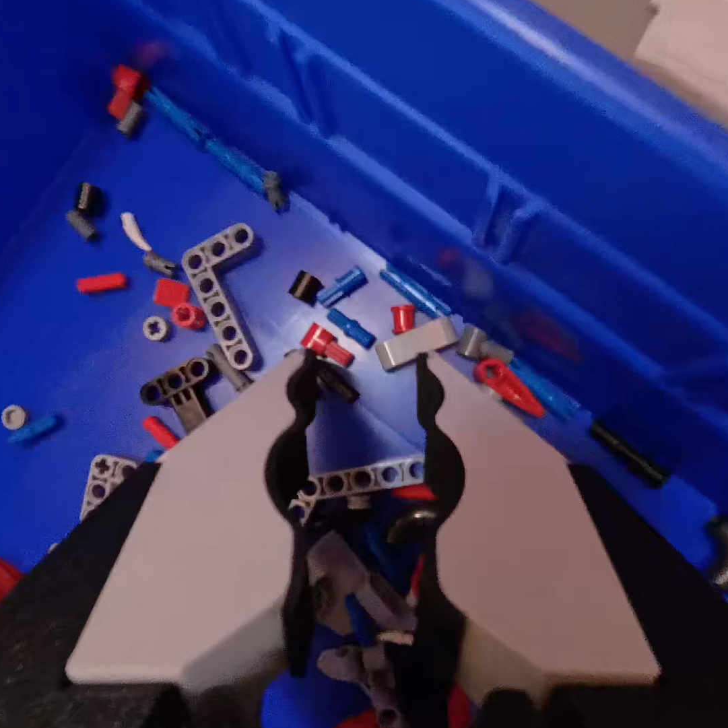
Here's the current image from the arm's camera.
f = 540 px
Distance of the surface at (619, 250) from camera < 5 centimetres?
Nope
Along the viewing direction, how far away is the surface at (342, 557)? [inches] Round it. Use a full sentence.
Seen from the camera, the surface at (342, 557) lies at a depth of 6 inches.
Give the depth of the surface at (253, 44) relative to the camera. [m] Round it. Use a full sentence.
The estimated depth of the surface at (253, 44) from the camera is 0.11 metres.
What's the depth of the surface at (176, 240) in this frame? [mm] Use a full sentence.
Relative to the camera, the surface at (176, 240) sits at a depth of 177 millimetres.
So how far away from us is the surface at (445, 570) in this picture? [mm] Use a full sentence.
The estimated depth of the surface at (445, 570) from the camera is 73 millimetres.
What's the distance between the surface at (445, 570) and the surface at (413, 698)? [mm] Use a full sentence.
The surface at (445, 570) and the surface at (413, 698) sit about 108 millimetres from each other.
